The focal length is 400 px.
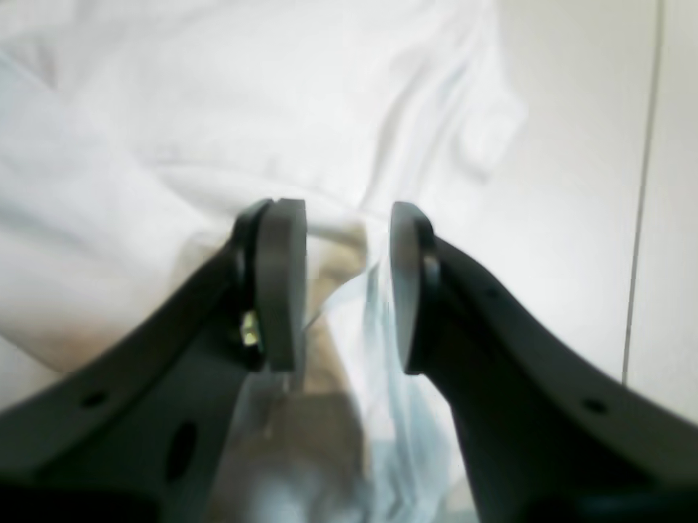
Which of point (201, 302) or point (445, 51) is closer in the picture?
point (201, 302)

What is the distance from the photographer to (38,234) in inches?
6.92

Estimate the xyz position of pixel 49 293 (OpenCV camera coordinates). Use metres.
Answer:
(-0.132, 0.014, 0.173)

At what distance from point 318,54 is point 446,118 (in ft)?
0.215

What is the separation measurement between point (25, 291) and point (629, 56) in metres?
0.288

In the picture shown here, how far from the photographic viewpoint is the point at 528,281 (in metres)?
0.173

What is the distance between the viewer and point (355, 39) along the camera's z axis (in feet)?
0.600

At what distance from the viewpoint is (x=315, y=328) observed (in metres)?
0.164

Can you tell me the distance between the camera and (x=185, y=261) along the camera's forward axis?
0.573 ft

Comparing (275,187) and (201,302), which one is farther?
(275,187)

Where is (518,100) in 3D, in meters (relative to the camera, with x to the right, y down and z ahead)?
(0.075, -0.072, 0.178)

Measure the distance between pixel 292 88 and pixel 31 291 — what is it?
14.8 cm

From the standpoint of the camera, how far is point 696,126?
175mm

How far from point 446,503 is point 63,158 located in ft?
0.730

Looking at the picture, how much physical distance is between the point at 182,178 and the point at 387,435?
5.61 inches

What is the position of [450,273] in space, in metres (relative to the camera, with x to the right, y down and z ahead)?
(0.022, 0.003, 0.086)

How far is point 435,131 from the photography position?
178mm

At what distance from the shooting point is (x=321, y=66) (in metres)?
0.183

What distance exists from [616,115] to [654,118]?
1.6cm

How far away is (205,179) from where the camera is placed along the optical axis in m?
0.178
